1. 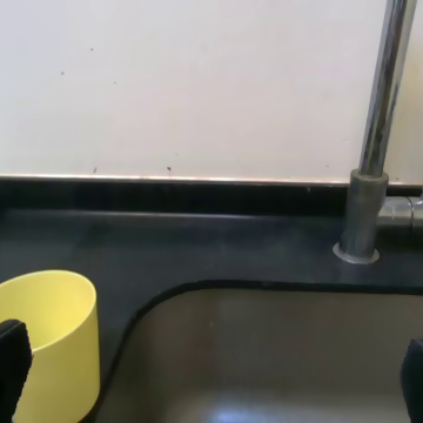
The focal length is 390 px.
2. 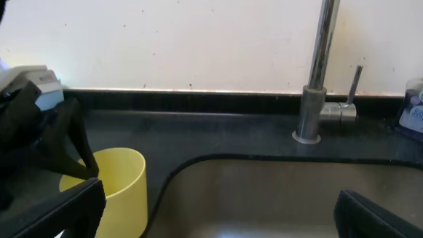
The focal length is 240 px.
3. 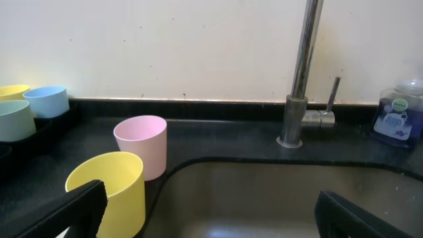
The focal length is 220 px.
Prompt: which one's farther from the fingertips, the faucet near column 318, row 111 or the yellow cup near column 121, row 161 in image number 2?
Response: The faucet

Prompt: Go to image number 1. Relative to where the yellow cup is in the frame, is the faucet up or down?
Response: Up

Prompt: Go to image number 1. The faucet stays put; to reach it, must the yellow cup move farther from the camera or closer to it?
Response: Farther

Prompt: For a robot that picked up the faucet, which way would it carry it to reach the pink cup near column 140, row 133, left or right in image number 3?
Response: Left

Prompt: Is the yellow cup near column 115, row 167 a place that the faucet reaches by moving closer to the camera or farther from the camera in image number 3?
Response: Closer

